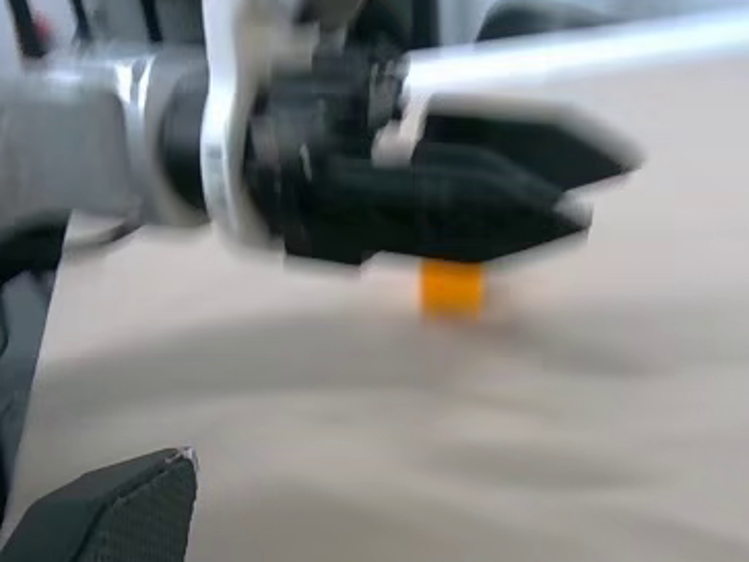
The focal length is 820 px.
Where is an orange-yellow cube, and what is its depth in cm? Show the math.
Position in the image: (448, 286)
Endpoints: (421, 289), (483, 289)
Apparent size = 483 - 421 = 62 px
True size ≈ 3.0 cm
Distance = focal length * true size / apparent size = 820 * 3.0 / 62 = 39.7 cm
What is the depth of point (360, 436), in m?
0.34
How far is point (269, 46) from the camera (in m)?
0.26
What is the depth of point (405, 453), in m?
0.32
